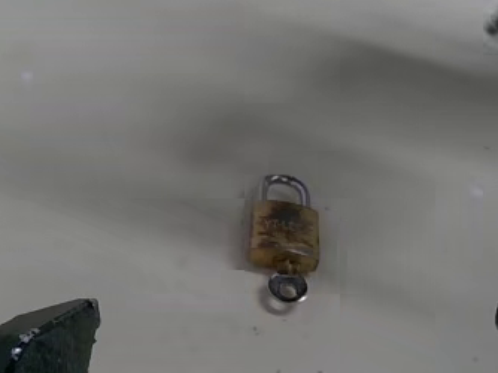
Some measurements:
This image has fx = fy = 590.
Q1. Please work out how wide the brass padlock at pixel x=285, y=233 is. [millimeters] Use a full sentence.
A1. To grasp the brass padlock at pixel x=285, y=233, the gripper must open about 22 mm.

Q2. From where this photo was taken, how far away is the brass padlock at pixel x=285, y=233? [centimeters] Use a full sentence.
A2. The brass padlock at pixel x=285, y=233 sits 18.8 cm from the camera.

